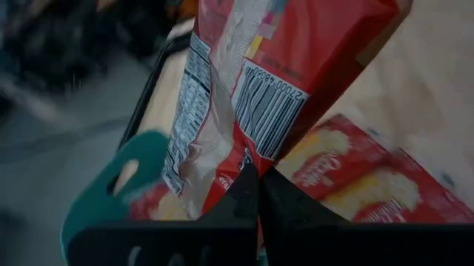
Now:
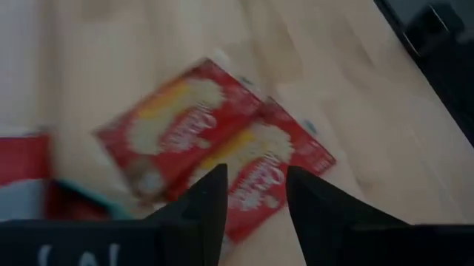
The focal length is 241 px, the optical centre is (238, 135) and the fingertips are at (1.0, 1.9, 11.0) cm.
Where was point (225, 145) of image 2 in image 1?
[348, 186]
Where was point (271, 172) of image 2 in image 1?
[393, 217]
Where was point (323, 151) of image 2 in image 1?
[460, 207]
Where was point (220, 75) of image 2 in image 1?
[348, 128]
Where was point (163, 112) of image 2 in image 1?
[299, 155]
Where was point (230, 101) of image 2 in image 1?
[356, 149]
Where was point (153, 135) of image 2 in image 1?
[291, 171]
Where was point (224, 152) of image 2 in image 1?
[347, 192]
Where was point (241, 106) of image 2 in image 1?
[366, 153]
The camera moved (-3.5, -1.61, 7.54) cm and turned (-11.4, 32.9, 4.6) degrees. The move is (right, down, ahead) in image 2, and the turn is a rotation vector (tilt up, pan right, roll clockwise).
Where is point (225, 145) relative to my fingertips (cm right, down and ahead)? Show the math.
Match in image 1: (348, 186)
Lens distortion: small, but the parallax is too slight for a reliable depth
Depth ≈ 27.1 cm
Right of the camera = (x - centre x) * depth / focal length = (225 - 238) * 27.1 / 241 = -1.5 cm
Down from the camera = (y - centre y) * depth / focal length = (145 - 135) * 27.1 / 241 = 1.1 cm
Offset = (right, down, depth) - fingertips = (-1.5, 1.1, 27.1) - (1.0, 1.9, 11.0) = (-2.5, -0.8, 16.1) cm
Between the fingers? no
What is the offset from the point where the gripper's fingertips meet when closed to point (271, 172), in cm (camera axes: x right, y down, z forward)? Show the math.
Match in image 1: (393, 217)
Lens distortion: small
Corrected for the turn = (393, 217) rotated by (11.4, -32.9, -4.6) degrees = (238, 151)
Parallax in x = 238 - 271 = -33 px
Pixels from centre = 238 - 238 = 0 px
Depth = (focal length * move right - pixels from centre * move ahead) / parallax = (241 * (-3.5) - 0 * 7.54) / (-33) = (-843.5 - 0) / (-33) = -843.5 / (-33) = 25.6 cm
Right of the camera = (x - centre x) * depth / focal length = (271 - 238) * 25.6 / 241 = 3.5 cm
Down from the camera = (y - centre y) * depth / focal length = (172 - 135) * 25.6 / 241 = 3.9 cm
Offset = (right, down, depth) - fingertips = (3.5, 3.9, 25.6) - (1.0, 1.9, 11.0) = (2.5, 2.0, 14.6) cm
Between the fingers? no
